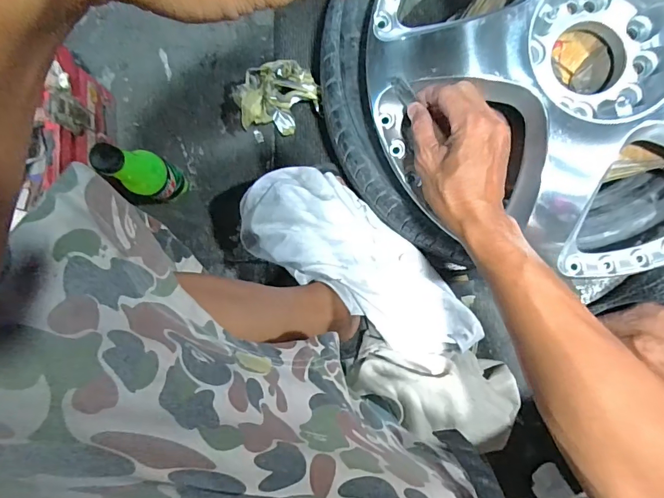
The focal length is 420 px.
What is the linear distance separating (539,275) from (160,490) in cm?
28.4

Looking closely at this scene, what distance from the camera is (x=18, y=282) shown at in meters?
0.184

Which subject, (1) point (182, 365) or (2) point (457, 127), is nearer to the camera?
(1) point (182, 365)

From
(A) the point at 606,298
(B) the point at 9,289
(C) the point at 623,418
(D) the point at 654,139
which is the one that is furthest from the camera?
(A) the point at 606,298

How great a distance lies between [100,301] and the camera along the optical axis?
0.214 meters

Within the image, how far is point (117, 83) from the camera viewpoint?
0.630 meters

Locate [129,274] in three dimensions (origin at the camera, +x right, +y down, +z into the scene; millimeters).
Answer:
(-110, 14, 226)

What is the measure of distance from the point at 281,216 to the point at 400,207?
15.0cm

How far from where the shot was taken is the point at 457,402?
1.707ft

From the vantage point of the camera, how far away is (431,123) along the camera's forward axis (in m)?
0.390

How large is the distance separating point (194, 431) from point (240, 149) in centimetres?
50.2

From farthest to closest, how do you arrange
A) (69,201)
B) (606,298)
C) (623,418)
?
(606,298)
(623,418)
(69,201)

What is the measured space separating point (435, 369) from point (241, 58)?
0.532 meters

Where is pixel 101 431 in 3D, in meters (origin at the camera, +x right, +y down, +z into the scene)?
(-0.100, 0.079, 0.180)

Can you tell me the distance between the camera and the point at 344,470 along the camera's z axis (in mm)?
239

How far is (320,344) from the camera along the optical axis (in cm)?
34.6

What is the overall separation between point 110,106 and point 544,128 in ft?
1.931

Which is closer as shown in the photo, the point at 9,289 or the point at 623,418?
the point at 9,289

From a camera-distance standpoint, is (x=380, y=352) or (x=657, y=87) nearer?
(x=657, y=87)

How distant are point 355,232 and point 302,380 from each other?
0.831ft

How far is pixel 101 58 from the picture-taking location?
62.7 centimetres

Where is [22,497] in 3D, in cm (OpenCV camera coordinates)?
(-12.6, 10.1, 16.9)

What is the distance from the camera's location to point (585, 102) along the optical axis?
1.388 feet
